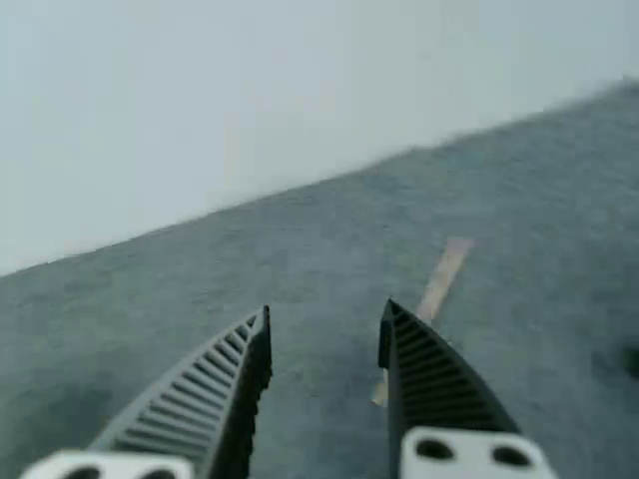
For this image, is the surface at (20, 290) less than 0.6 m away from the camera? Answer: Yes
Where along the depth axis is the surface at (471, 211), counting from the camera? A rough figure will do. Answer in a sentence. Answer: The depth of the surface at (471, 211) is 0.42 m.
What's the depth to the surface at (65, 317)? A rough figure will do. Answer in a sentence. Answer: The surface at (65, 317) lies at roughly 0.37 m from the camera.
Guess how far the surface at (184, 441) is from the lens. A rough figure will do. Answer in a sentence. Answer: The camera sees the surface at (184, 441) at a depth of 0.08 m.
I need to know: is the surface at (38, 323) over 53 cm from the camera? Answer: No
